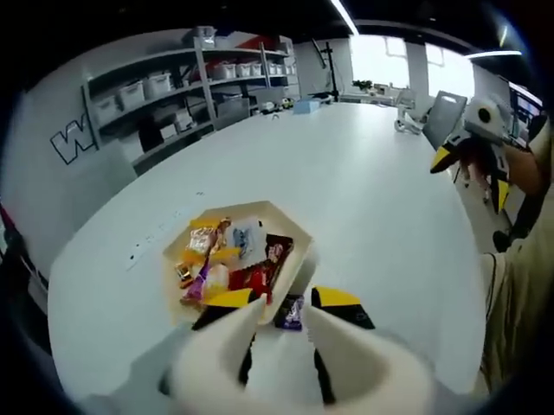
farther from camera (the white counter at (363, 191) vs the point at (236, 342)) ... The white counter at (363, 191).
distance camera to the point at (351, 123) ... 77.6 centimetres.
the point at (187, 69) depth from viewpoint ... 183.2 centimetres.
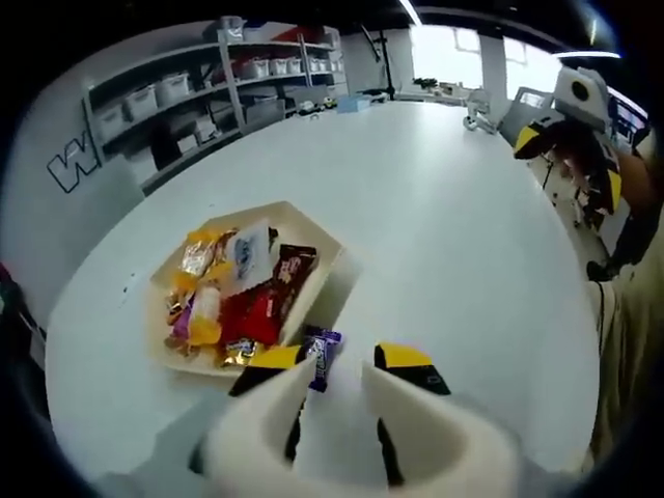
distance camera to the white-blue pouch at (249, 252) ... 18.5 centimetres.
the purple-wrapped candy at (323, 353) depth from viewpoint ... 13.5 centimetres.
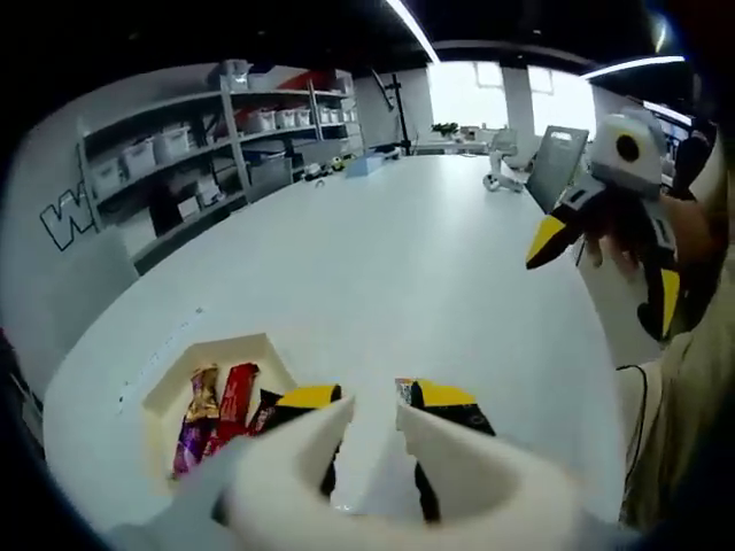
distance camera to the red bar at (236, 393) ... 18.6 centimetres.
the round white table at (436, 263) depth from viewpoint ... 36.0 centimetres.
